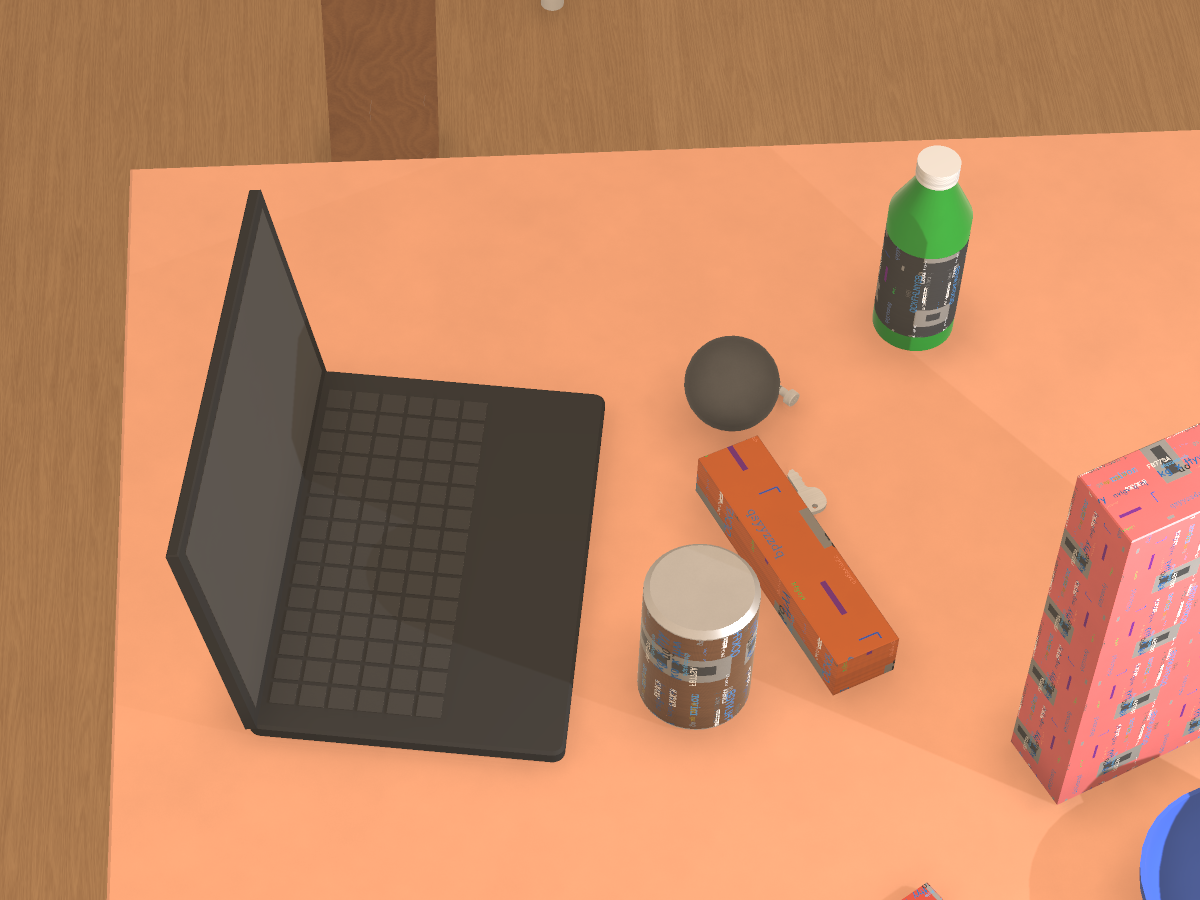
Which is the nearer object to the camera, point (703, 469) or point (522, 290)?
point (703, 469)

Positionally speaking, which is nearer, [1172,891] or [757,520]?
[1172,891]

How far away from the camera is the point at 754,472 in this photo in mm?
1967

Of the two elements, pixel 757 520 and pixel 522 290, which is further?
pixel 522 290

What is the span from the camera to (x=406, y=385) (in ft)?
6.692

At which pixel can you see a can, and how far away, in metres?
(698, 636), 1.797 metres

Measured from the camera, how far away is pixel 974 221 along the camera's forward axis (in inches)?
85.35

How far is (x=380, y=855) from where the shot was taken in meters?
1.818

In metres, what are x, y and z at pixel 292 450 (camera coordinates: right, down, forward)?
(-0.207, 0.000, 1.958)

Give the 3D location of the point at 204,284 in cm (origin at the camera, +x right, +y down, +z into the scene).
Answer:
(-28.7, -12.0, 210.9)

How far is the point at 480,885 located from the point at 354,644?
0.192 m

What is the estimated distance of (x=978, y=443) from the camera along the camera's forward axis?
2.036 metres

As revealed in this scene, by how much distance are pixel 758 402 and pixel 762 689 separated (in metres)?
0.211

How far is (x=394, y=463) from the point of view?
6.546 feet

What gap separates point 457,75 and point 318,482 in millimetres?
1532

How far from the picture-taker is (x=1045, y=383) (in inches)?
81.56

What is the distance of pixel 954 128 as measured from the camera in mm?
3409

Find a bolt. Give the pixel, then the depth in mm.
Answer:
(789,396), 2045 mm

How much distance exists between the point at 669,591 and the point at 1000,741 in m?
0.248
